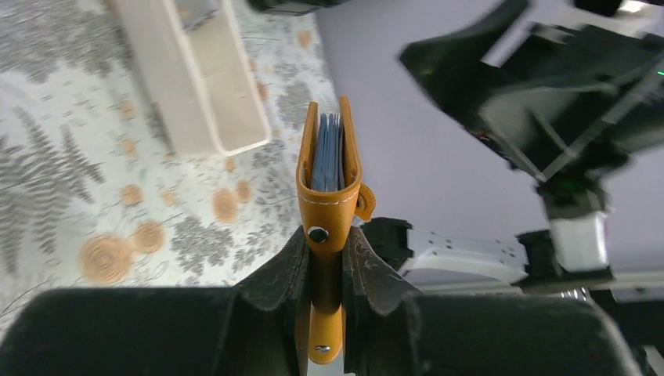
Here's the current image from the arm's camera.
The spot at <565, 52> — depth? [mm] 227 mm
The spot at <180, 176> — depth? [mm] 339 mm
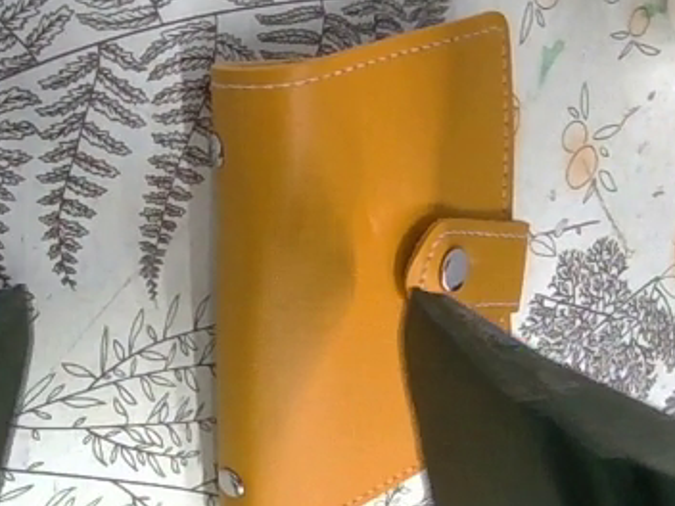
The spot at <286, 54> — depth? [mm] 166 mm
The spot at <163, 261> — depth? [mm] 163 mm
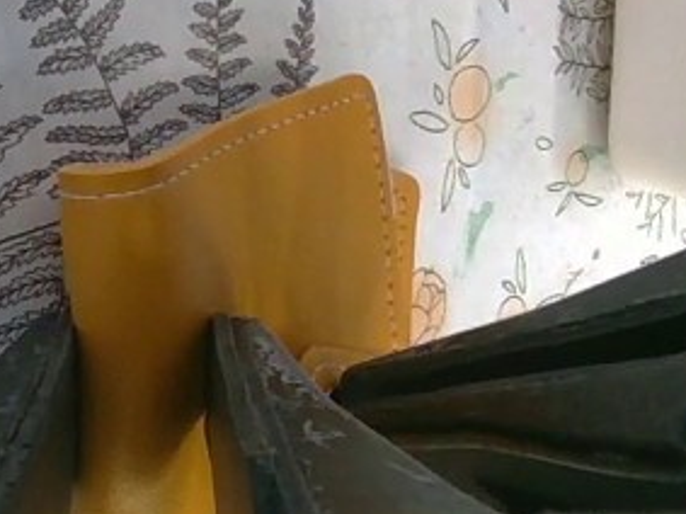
The spot at <100, 173> — depth? [mm] 127 mm
The spot at <78, 505> — depth? [mm] 141 mm
